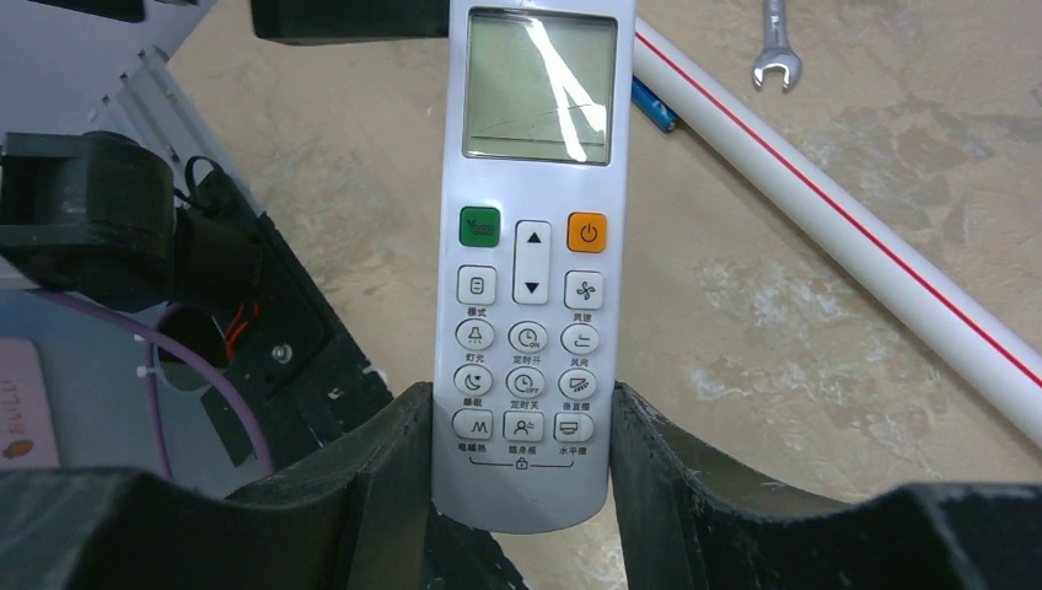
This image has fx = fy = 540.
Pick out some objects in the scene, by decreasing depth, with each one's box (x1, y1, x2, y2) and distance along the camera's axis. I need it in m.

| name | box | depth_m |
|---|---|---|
| blue pen | [632, 77, 677, 133] | 0.301 |
| silver wrench | [752, 0, 801, 92] | 0.289 |
| white pipe | [633, 18, 1042, 446] | 0.211 |

